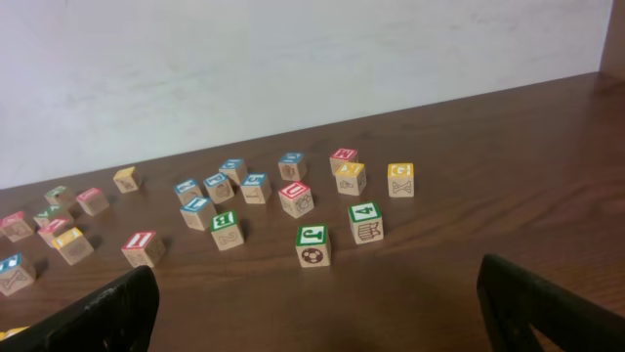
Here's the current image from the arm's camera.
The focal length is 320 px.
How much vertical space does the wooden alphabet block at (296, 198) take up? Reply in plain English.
The wooden alphabet block at (296, 198) stands 3.2cm high.

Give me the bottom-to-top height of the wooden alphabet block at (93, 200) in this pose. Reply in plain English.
In this pose, the height of the wooden alphabet block at (93, 200) is 3.2cm.

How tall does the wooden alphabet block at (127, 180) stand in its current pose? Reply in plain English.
The wooden alphabet block at (127, 180) rises 3.2cm from the work surface.

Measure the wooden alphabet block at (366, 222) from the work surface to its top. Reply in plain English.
In this pose, the height of the wooden alphabet block at (366, 222) is 3.1cm.

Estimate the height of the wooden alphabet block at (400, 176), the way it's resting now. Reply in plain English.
As it sits, the wooden alphabet block at (400, 176) is 3.2cm tall.

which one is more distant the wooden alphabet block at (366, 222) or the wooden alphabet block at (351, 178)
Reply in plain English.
Between the wooden alphabet block at (366, 222) and the wooden alphabet block at (351, 178), the one lying at greater depth is the wooden alphabet block at (351, 178).

